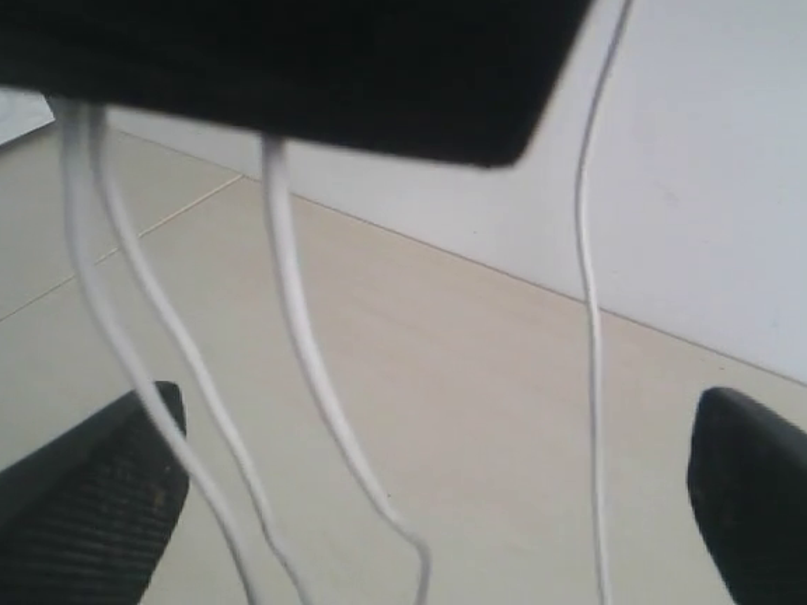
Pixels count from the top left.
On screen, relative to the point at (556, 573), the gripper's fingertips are higher.
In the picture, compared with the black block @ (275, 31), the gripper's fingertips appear lower.
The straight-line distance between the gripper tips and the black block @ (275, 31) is 3 inches.
